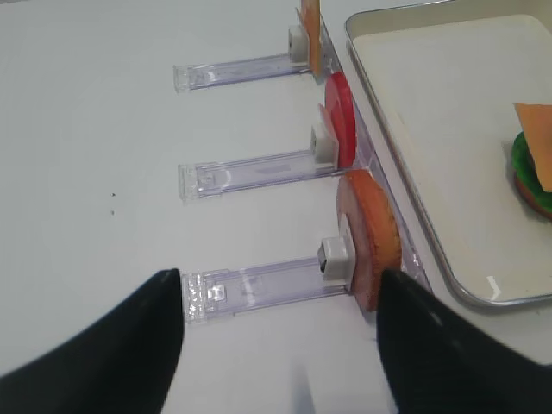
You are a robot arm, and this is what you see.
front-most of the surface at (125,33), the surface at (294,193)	The surface at (294,193).
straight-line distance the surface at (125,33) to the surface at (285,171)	12.0 inches.
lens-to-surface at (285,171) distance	15.7 inches.
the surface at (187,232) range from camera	14.4 inches.
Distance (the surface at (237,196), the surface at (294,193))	2.0 inches.
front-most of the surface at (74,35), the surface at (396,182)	The surface at (396,182).
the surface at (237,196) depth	15.2 inches.
